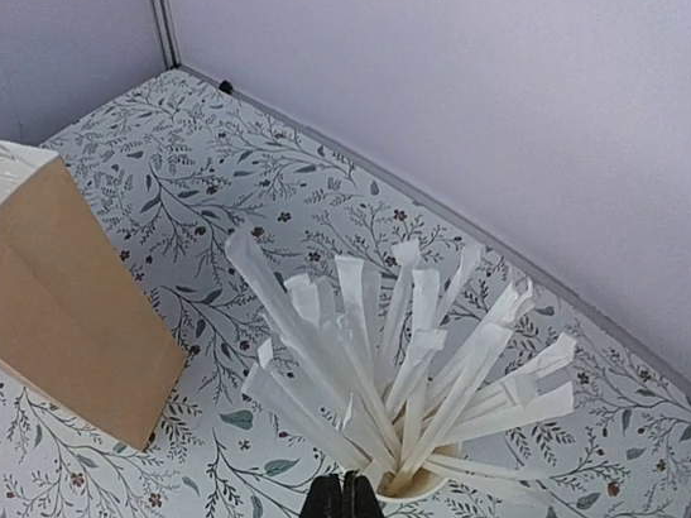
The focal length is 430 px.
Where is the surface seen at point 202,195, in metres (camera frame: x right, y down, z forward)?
(-0.194, -0.088, 0.561)

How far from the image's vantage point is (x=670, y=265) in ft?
1.210

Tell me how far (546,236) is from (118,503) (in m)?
0.541

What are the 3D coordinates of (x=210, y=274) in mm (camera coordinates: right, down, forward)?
(-156, 18, 480)

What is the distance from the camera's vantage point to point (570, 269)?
18.68 inches

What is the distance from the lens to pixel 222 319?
447mm

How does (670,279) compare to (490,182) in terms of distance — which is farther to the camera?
(490,182)

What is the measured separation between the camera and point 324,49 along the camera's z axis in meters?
0.542

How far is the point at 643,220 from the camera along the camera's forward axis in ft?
1.208

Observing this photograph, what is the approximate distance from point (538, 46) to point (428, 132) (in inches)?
7.45

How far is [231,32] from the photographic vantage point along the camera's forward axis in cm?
65.0

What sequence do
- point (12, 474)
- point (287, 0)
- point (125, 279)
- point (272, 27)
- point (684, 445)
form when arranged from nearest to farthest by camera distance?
point (125, 279) → point (12, 474) → point (684, 445) → point (287, 0) → point (272, 27)

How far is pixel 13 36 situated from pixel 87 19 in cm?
15.2

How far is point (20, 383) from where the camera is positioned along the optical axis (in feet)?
1.241

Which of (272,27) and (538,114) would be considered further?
(272,27)

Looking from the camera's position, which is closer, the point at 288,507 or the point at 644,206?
the point at 288,507

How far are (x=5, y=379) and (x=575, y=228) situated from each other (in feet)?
2.233

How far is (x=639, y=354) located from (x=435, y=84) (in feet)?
1.325

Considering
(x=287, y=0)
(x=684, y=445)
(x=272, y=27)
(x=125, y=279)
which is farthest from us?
(x=272, y=27)

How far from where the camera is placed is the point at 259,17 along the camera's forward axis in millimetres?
581

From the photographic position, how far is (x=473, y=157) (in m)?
0.488

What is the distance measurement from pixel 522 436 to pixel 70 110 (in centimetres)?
93.8

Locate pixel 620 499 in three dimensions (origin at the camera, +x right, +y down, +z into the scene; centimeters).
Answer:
(28.1, 24.0, 32.7)
